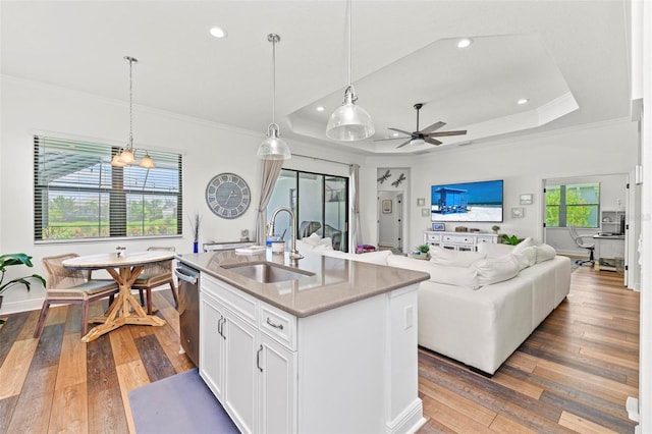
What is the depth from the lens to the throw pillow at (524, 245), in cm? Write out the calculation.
Edge pixels: (511, 251), (534, 240)
Actual size across the view ≈ 34.1 cm
Apparent size = √((534 - 511)² + (251 - 240)²) = 25 px
Focal length ≈ 280 px
Distance from the camera = focal length × actual size / apparent size = 280 × 34.1 / 25 = 381.9 cm
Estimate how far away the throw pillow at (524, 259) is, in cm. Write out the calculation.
Edge pixels: (511, 253), (536, 247)
Actual size across the view ≈ 27.9 cm
Apparent size = √((536 - 511)² + (253 - 247)²) = 26 px
Distance from the camera = focal length × actual size / apparent size = 280 × 27.9 / 26 = 300.5 cm
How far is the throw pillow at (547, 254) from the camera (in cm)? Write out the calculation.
Edge pixels: (535, 253), (556, 253)
Actual size across the view ≈ 26.7 cm
Apparent size = 556 - 535 = 21 px
Distance from the camera = focal length × actual size / apparent size = 280 × 26.7 / 21 = 356.0 cm
